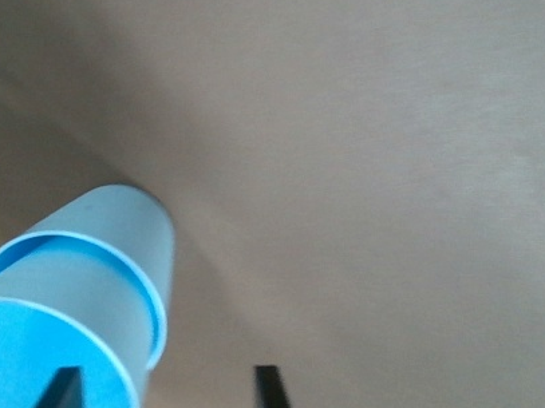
[request] What's the left-right, up-down, front-back correction to get the jaws on the light-blue cup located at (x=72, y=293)? In inches, please.
[reply] 1.3 inches left, 1.0 inches up and 0.6 inches forward, gripper frame.
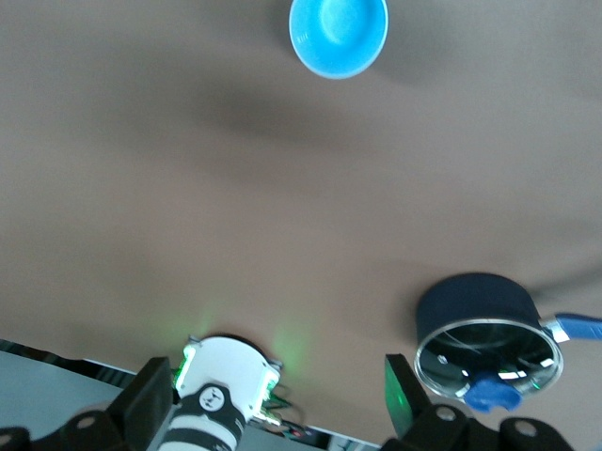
[request] What's the left-right, up-down, front-back correction to get the jaws on the light-blue cup? In inches, please.
[reply] 1.8 inches right, 8.8 inches up and 8.4 inches forward, gripper frame.
